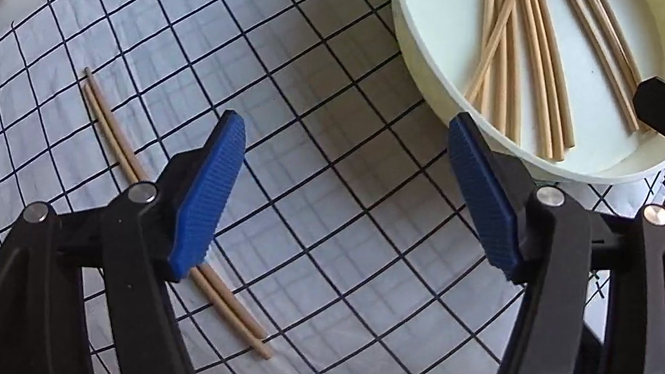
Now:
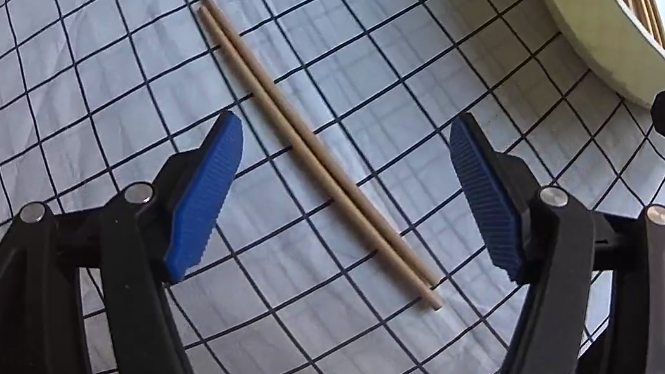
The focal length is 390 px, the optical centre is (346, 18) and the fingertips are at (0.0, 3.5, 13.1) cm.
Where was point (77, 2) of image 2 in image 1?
[3, 78]
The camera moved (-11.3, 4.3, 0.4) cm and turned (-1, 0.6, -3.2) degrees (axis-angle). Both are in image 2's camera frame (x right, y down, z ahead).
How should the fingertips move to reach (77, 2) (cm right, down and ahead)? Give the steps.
In image 1: (3, 78)
Lens distortion: too large to triangulate
Estimated depth ~ 23.3 cm
Right of the camera ~ -19.4 cm
Down from the camera ~ -1.2 cm
Offset = (right, down, depth) - fingertips = (-19.4, -1.2, 23.3) - (0.0, 3.5, 13.1) = (-19.4, -4.7, 10.2) cm
If I closed now, would that point be between the fingertips? no
